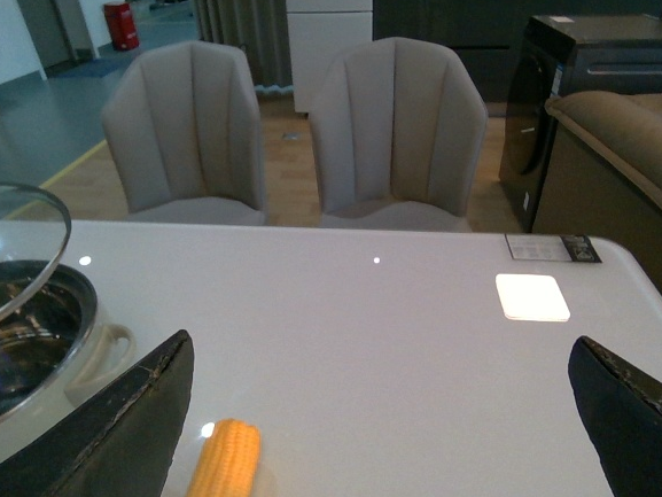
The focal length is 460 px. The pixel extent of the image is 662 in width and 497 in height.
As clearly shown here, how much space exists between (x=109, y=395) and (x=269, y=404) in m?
0.45

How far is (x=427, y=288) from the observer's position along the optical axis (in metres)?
0.67

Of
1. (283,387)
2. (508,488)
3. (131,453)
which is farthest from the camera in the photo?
(283,387)

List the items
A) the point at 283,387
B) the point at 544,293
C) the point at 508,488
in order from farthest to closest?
the point at 544,293, the point at 283,387, the point at 508,488

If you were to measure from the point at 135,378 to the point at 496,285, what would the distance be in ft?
2.15

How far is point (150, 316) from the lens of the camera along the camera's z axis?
63.2 centimetres

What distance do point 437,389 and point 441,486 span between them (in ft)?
0.38

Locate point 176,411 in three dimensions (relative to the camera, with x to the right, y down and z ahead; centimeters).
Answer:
(-3.1, 3.2, 9.1)

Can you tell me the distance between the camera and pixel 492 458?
1.446 feet

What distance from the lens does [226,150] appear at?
1307 millimetres

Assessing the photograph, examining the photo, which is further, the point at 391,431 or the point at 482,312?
the point at 482,312

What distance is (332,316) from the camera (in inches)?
24.71

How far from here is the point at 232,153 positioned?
1289 millimetres

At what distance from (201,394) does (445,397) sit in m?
0.27

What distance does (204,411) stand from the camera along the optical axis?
0.49 metres

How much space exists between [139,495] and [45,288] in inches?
18.62

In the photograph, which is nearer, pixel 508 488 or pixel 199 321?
pixel 508 488

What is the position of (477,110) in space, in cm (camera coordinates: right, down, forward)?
(35.5, -33.3, 109.0)

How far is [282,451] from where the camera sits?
44.6cm

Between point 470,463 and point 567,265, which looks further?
point 567,265

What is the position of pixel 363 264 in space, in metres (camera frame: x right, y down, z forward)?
(0.051, 0.026, 0.726)

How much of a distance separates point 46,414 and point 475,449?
38.2 cm

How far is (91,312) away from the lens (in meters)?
0.42
